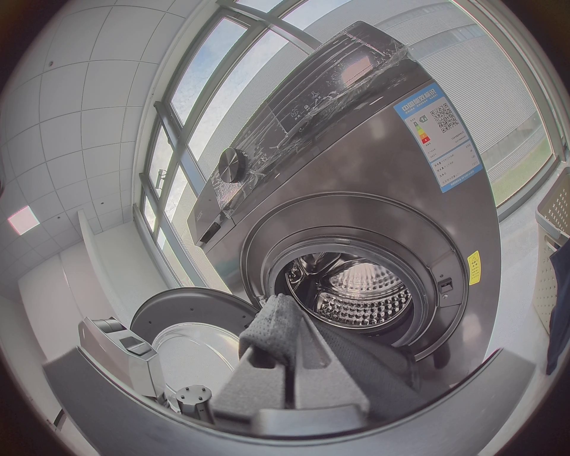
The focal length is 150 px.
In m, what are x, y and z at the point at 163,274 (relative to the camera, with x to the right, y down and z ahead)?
(-2.778, 1.072, 2.862)

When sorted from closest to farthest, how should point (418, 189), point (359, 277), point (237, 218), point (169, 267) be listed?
point (418, 189) < point (237, 218) < point (359, 277) < point (169, 267)

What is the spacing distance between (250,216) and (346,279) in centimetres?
47.1

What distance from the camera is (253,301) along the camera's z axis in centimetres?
39.4

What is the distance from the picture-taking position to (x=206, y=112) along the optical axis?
3.873 ft

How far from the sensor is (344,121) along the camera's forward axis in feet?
0.493

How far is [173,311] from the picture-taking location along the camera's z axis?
0.297m

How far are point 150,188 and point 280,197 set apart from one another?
3331 millimetres

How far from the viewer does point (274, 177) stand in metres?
0.221

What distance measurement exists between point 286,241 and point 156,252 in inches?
156.65

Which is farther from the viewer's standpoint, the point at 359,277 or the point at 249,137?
the point at 359,277

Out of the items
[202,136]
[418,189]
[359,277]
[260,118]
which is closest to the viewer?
[418,189]

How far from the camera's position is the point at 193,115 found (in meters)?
1.233

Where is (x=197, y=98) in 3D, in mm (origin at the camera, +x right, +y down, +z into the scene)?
(-887, -1300, 1131)

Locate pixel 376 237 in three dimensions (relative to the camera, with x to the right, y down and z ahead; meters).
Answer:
(0.126, 0.014, 0.193)

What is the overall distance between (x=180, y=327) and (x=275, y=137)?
45.5 centimetres

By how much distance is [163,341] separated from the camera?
0.263 m

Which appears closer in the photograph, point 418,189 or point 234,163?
point 418,189

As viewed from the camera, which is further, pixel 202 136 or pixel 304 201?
pixel 202 136

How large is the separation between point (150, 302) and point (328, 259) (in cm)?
58.9

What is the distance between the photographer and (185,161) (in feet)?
4.634

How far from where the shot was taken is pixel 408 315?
9.54 inches

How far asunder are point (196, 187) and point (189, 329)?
1.436 m
